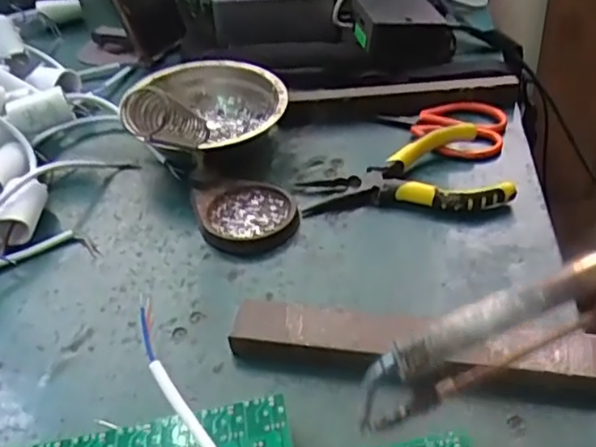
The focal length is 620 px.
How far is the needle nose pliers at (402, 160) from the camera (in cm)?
46.7
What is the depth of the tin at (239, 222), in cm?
43.8
